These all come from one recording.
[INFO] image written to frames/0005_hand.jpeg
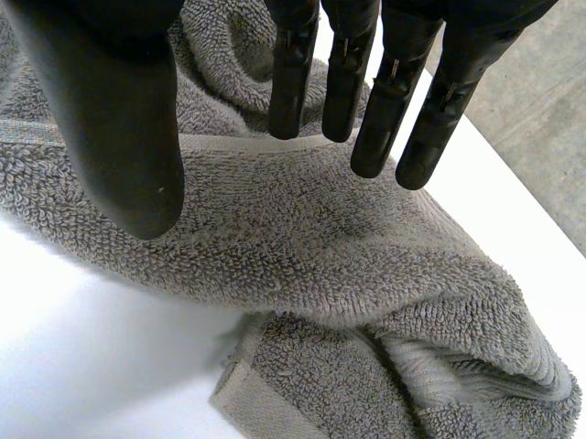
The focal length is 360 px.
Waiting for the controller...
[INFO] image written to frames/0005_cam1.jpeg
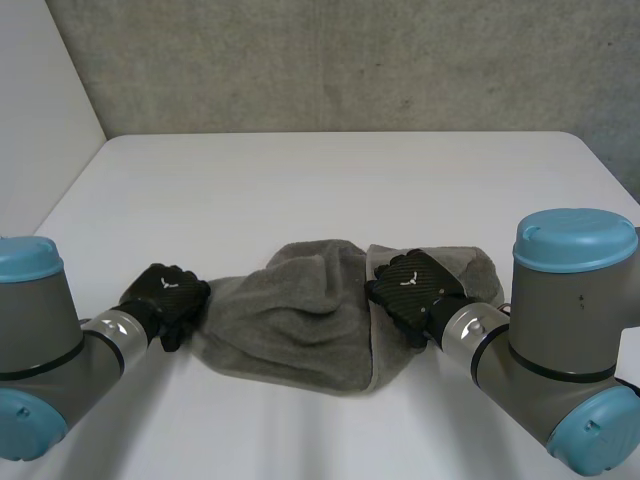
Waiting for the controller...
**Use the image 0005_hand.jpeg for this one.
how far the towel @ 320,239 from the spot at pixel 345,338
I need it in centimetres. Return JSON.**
{"answer_cm": 5.4}

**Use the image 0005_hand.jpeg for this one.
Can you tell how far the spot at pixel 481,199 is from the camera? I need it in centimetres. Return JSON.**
{"answer_cm": 47.4}

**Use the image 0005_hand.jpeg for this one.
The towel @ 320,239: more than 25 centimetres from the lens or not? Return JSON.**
{"answer": false}

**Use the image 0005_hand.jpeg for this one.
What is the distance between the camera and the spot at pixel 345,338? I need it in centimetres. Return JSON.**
{"answer_cm": 17.5}

